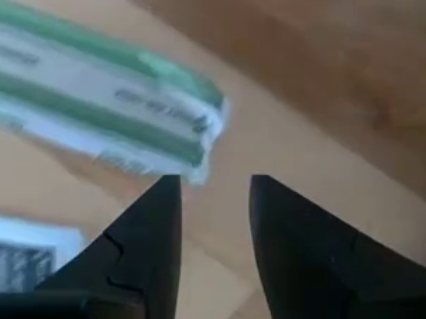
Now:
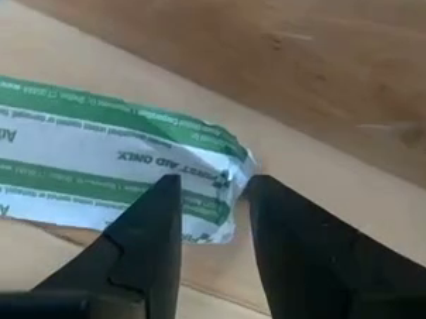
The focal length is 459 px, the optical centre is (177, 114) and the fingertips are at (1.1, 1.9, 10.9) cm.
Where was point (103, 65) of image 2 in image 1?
[123, 16]
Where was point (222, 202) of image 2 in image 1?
[199, 146]
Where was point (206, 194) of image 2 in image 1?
[185, 137]
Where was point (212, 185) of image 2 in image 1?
[191, 129]
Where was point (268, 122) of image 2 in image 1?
[247, 81]
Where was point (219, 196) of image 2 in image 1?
[196, 140]
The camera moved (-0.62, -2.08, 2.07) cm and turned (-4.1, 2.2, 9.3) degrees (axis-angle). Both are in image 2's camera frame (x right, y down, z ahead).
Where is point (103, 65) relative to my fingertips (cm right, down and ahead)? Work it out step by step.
Same point in image 1: (123, 16)
Lens distortion: small
With the camera's turn undone = (123, 16) rotated by (4.1, -2.2, -9.3) degrees = (86, -8)
Shift in y = -8 - 65 = -73 px
Pixels from centre = -8 - 114 = -122 px
Depth = (focal length · move down - pixels from centre · move ahead) / shift = (459 · (-2.08) - (-122) · 2.07) / (-73) = (-954.72 - (-252.54)) / (-73) = -702.18 / (-73) = 9.6 cm
Right of the camera = (x - centre x) · depth / focal length = (103 - 177) · 9.6 / 459 = -1.5 cm
Down from the camera = (y - centre y) · depth / focal length = (65 - 114) · 9.6 / 459 = -1.0 cm
Offset = (right, down, depth) - fingertips = (-1.5, -1.0, 9.6) - (1.1, 1.9, 10.9) = (-2.6, -2.9, -1.3) cm
Would closing now pinch that exact spot? no
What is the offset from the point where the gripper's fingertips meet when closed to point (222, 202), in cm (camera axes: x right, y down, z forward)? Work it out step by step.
Same point in image 1: (199, 146)
Lens distortion: small
With the camera's turn undone = (199, 146) rotated by (4.1, -2.2, -9.3) degrees = (184, 111)
Shift in y = 111 - 202 = -91 px
Pixels from centre = 111 - 114 = -3 px
Depth = (focal length · move down - pixels from centre · move ahead) / shift = (459 · (-2.08) - (-3) · 2.07) / (-91) = (-954.72 - (-6.21)) / (-91) = -948.51 / (-91) = 10.4 cm
Right of the camera = (x - centre x) · depth / focal length = (222 - 177) · 10.4 / 459 = 1.0 cm
Down from the camera = (y - centre y) · depth / focal length = (202 - 114) · 10.4 / 459 = 2.0 cm
Offset = (right, down, depth) - fingertips = (1.0, 2.0, 10.4) - (1.1, 1.9, 10.9) = (-0.1, 0.1, -0.5) cm
Would closing now pinch that exact spot? yes
